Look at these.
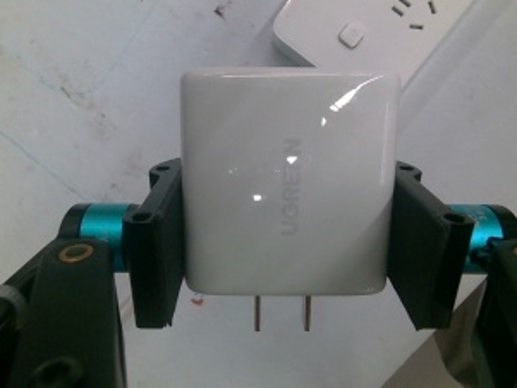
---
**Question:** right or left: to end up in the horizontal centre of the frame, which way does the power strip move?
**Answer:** left

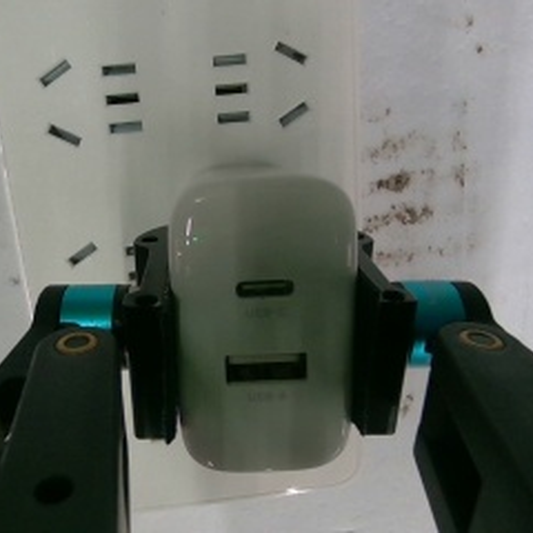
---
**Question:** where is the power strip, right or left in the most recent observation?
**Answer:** left

